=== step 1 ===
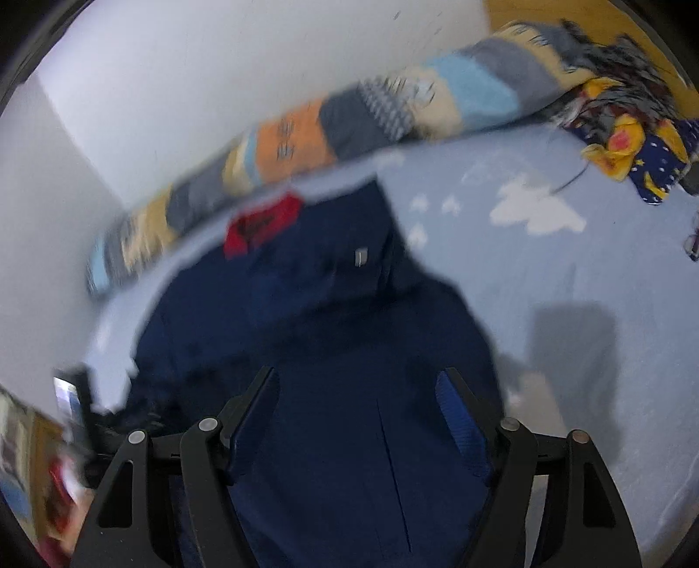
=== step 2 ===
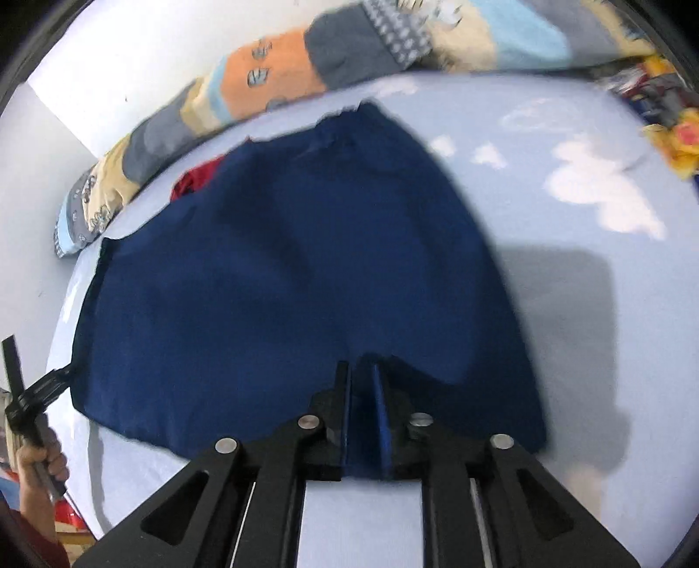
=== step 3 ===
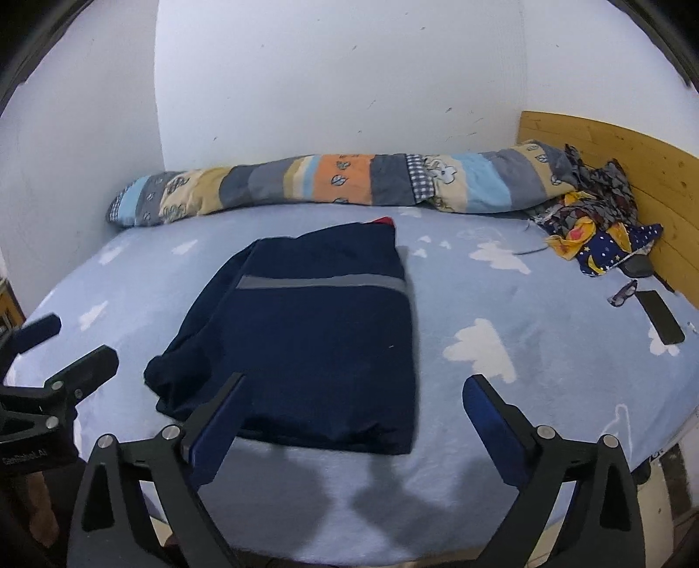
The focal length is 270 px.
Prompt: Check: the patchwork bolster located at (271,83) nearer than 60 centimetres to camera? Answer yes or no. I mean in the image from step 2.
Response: Yes.

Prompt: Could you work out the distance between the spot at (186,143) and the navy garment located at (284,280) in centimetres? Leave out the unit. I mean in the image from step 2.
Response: 45.8

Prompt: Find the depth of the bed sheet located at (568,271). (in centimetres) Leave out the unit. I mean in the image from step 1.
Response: 19.9

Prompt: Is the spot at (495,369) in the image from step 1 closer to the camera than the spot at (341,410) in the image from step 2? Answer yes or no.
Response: No.

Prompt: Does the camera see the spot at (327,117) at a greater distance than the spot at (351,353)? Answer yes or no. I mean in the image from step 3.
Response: Yes.

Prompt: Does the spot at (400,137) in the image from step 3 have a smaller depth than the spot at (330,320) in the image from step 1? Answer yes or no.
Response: No.

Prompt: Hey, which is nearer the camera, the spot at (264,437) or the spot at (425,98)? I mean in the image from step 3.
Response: spot at (264,437)

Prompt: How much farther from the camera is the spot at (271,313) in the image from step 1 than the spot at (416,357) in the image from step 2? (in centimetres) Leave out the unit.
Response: 17.0

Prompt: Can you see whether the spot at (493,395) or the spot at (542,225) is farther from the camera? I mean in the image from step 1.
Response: spot at (542,225)

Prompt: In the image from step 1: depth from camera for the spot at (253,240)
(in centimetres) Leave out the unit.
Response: 41.5

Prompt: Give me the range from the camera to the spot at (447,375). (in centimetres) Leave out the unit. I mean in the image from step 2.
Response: 11.9

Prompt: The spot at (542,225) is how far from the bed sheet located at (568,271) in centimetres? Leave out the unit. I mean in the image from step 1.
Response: 6.9

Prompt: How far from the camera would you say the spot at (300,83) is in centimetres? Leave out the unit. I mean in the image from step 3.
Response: 88.3

